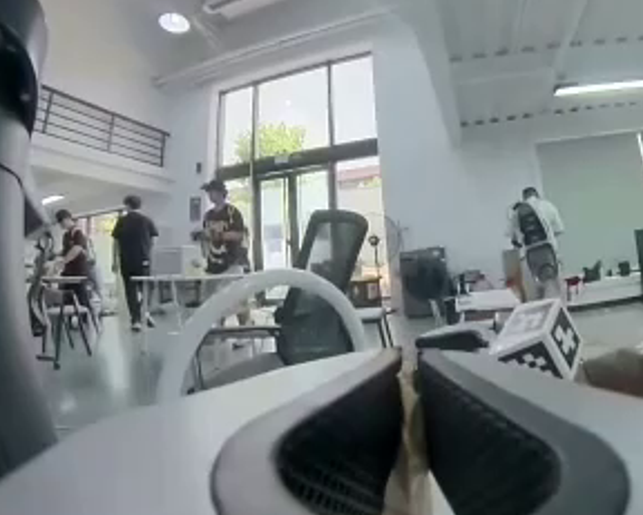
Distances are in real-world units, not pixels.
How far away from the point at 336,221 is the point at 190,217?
5948mm

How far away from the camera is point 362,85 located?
5.119 m

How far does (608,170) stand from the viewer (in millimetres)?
3621

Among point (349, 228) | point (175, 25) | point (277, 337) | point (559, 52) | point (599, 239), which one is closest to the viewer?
point (277, 337)

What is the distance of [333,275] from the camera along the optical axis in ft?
3.879

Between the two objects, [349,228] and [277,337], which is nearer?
[277,337]

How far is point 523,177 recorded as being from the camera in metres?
4.114

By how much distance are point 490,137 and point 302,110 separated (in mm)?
3260

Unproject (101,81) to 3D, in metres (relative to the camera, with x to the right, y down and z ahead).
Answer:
(-4.076, -2.890, 5.226)

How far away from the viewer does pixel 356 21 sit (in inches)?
177.28

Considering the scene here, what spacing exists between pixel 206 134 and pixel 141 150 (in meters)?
1.310

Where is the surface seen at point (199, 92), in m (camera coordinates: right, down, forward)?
(-2.638, -3.273, 6.456)

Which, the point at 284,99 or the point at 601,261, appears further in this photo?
the point at 284,99

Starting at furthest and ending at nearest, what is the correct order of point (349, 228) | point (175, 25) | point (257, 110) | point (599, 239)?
point (257, 110)
point (175, 25)
point (599, 239)
point (349, 228)

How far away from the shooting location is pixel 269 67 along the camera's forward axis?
5.774 m

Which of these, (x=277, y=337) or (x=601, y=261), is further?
(x=601, y=261)

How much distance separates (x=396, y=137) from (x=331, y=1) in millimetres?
2592

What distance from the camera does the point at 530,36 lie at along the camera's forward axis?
211.1cm

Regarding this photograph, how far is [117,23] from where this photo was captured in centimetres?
516.4

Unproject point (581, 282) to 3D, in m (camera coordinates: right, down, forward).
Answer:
(3.554, 0.490, 3.855)

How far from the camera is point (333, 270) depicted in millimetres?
1182

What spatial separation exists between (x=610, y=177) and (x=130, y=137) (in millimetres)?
8258

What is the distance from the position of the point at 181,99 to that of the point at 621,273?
8635 mm
